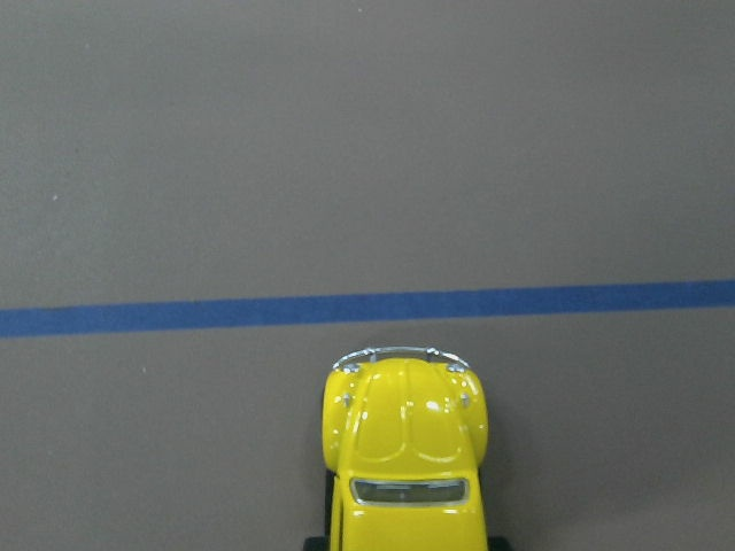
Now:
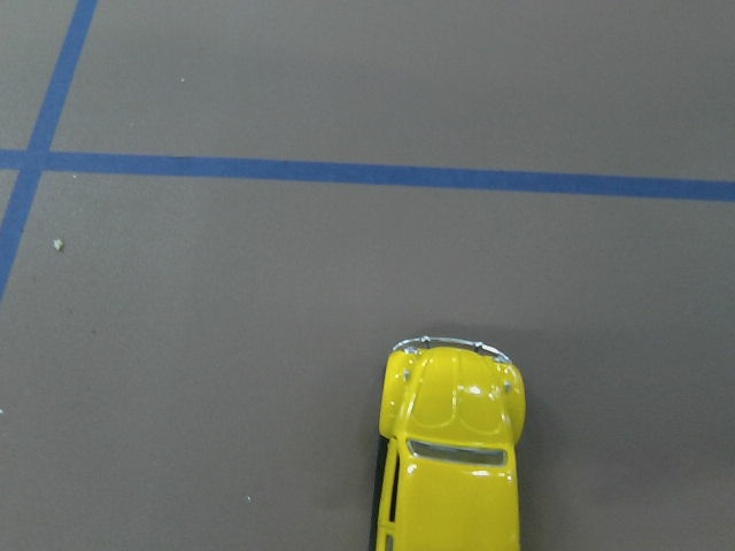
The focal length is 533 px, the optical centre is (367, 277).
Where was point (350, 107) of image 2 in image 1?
[270, 207]
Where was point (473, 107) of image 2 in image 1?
[422, 195]
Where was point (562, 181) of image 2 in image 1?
[535, 287]
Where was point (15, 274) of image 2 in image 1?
out of view
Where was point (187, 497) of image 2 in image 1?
out of view
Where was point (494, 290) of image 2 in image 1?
hidden
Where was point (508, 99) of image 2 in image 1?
[463, 182]
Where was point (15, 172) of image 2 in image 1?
out of view
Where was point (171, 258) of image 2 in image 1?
[46, 442]
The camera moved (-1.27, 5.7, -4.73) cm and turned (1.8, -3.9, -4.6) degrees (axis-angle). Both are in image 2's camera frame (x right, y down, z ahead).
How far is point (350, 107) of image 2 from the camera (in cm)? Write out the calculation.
In image 1: (270, 207)
Lens distortion: small
With the camera's turn undone = (270, 207) rotated by (-1.8, 3.9, 4.6) degrees = (312, 219)
Parallax in y = 219 - 107 = 112 px
Pixels from centre = 219 - 277 = -58 px
Depth = (focal length * move down - pixels from centre * move ahead) / parallax = (533 * 5.7 - (-58) * (-4.73)) / 112 = (3038.1 - 274.34) / 112 = 2763.76 / 112 = 24.7 cm
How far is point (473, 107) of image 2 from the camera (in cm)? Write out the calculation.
In image 1: (422, 195)
Lens distortion: small
With the camera's turn undone = (422, 195) rotated by (-1.8, 3.9, 4.6) degrees = (464, 217)
Parallax in y = 217 - 107 = 110 px
Pixels from centre = 217 - 277 = -60 px
Depth = (focal length * move down - pixels from centre * move ahead) / parallax = (533 * 5.7 - (-60) * (-4.73)) / 110 = (3038.1 - 283.8) / 110 = 2754.3 / 110 = 25.0 cm
